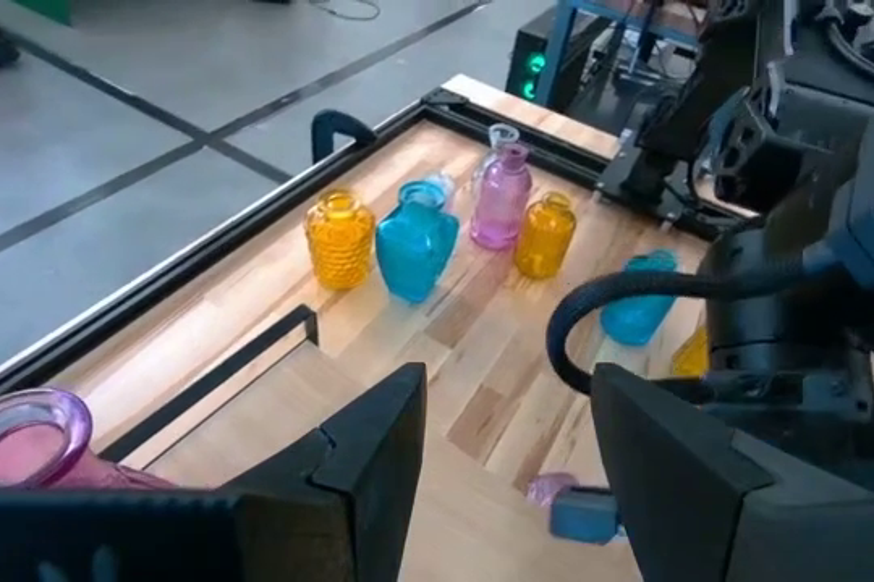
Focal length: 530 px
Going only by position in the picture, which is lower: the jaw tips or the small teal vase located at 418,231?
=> In the picture, the jaw tips appear lower than the small teal vase located at 418,231.
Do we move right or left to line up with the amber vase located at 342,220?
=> That's left.
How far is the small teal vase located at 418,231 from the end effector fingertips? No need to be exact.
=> About 42cm from the small teal vase located at 418,231.
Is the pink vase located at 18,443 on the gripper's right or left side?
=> Confirmed: left.
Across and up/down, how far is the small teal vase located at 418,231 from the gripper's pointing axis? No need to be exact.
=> To center the small teal vase located at 418,231 on the tool axis, the gripper moves 6cm to the left and 6cm down.
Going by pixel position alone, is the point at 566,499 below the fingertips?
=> Yes.
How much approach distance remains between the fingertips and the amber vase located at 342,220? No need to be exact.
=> 42cm in the pointing direction.
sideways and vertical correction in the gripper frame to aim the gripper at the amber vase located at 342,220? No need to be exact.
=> The alignment correction needed for the amber vase located at 342,220 in the end effector's frame is 14cm to the left and 5cm down.
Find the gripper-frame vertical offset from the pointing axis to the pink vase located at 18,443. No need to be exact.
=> For the arm to point straight at the pink vase located at 18,443, its up/down shift in the tool frame is 3cm down.
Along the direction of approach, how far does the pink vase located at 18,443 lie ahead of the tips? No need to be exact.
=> The pink vase located at 18,443: 2cm.
